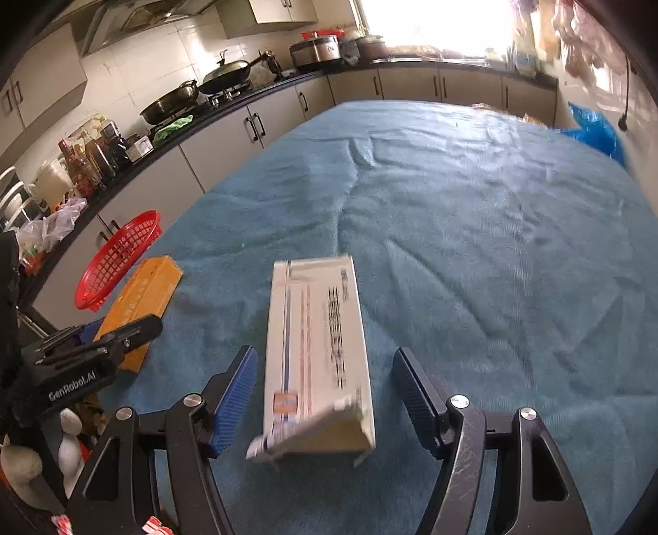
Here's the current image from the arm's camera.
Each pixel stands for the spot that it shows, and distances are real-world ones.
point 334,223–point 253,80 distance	1662 millimeters
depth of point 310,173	268 millimeters
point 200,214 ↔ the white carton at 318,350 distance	240 millimeters
